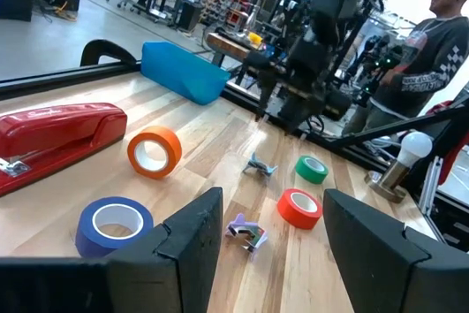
[INFO] the stapler near <39, 140> distance (gripper tips) (cm): 26.6
[INFO] left/right shift for the green tape roll near <312, 170> (cm): right by 10.9
[INFO] forward reach from the fingertips to the green tape roll near <312, 170> (cm): 40.5
[INFO] remaining end effector advance to the orange roll near <155, 168> (cm): 23.9
